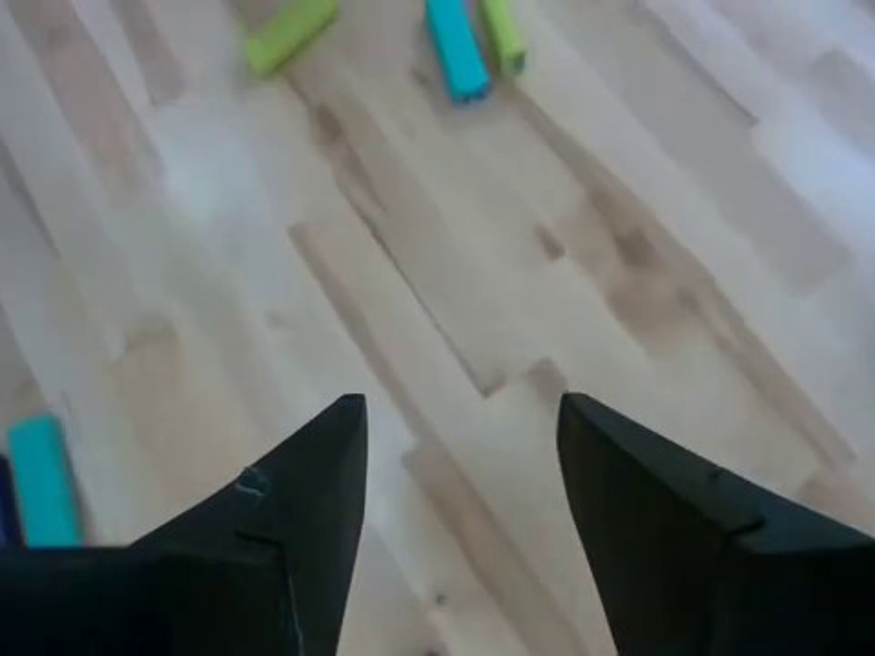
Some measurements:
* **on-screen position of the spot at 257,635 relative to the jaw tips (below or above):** Below.
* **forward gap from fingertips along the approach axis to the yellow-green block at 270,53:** 13.0 in.
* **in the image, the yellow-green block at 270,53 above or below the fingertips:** Above.
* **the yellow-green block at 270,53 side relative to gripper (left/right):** Left.
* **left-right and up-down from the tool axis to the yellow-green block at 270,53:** Left: 4.3 in, up: 3.4 in.
